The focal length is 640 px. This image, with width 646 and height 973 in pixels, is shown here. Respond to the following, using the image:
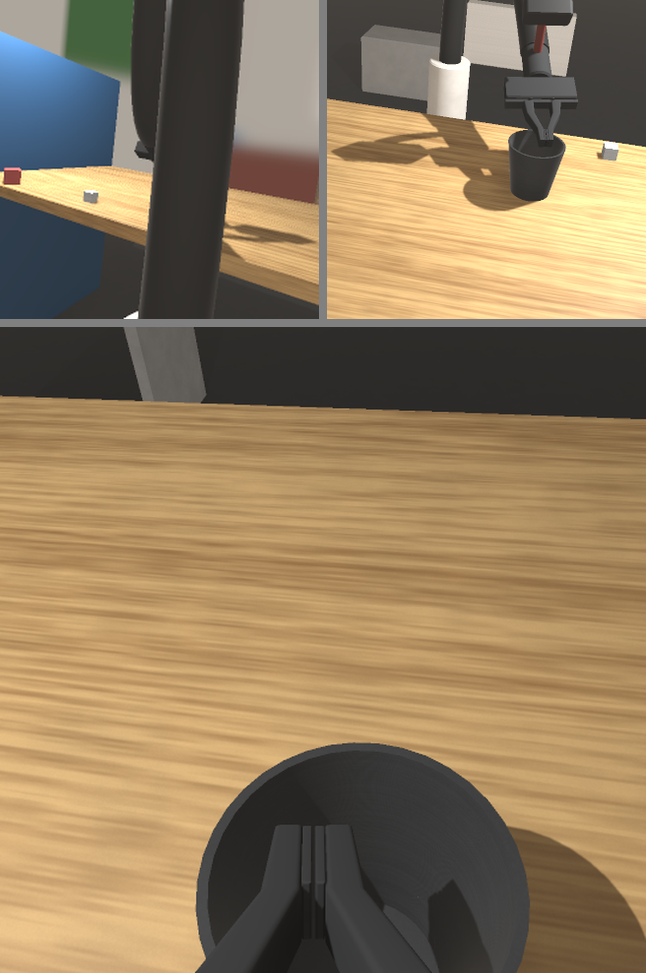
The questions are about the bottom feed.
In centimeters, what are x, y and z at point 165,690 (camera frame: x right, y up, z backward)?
(-7.9, -2.1, -32.1)

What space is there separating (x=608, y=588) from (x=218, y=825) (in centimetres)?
27.5

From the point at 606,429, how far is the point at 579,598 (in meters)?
0.203

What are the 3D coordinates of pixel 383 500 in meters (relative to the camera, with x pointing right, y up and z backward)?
(0.041, 0.101, -0.430)

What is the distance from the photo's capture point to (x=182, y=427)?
1.702 feet

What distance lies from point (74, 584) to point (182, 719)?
0.440ft

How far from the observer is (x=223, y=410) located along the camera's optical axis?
538mm

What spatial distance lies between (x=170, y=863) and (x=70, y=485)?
31.8 cm

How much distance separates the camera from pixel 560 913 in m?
0.235

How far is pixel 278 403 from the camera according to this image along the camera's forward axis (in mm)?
1961

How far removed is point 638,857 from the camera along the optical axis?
9.77 inches

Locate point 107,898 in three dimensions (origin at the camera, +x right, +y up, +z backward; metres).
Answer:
(-0.084, -0.097, -0.248)

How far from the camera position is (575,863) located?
0.248 meters

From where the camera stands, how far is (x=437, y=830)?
0.197 metres

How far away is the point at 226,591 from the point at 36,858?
0.573 feet

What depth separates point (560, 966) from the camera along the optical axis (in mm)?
222

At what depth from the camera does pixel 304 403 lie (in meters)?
1.952

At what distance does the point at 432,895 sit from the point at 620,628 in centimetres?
19.4
